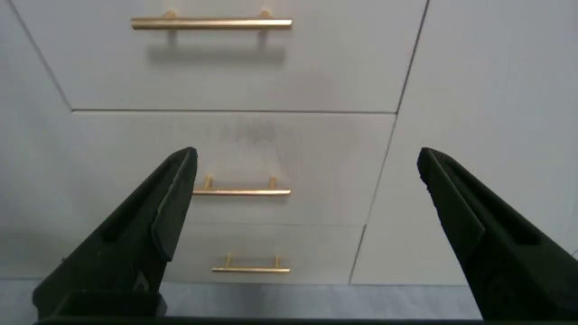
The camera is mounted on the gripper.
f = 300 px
need distance the point at (16, 258) to the point at (30, 176)
In centimeters, please. No need to be exact. Format: JSON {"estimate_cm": 33}
What distance is the point at (30, 176) from the camera at, in centimeters? No need to be exact. Format: JSON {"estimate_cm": 43}
Which one is farther, camera-wise: the point at (16, 258) or the point at (264, 54)? Format: JSON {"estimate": "point at (16, 258)"}
Is the point at (394, 109) further away from the camera than the point at (353, 31)? Format: JSON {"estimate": true}
Find out if the point at (81, 156) is farther than 20 cm from the camera
Format: JSON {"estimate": true}
what is distance between the point at (264, 54) and the point at (353, 31)
In centimeters, please. No need to be exact. Format: JSON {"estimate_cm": 9}
Please report the distance between the lens and the point at (363, 199). In centimeters, please. No need to be exact. Format: JSON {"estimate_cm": 47}
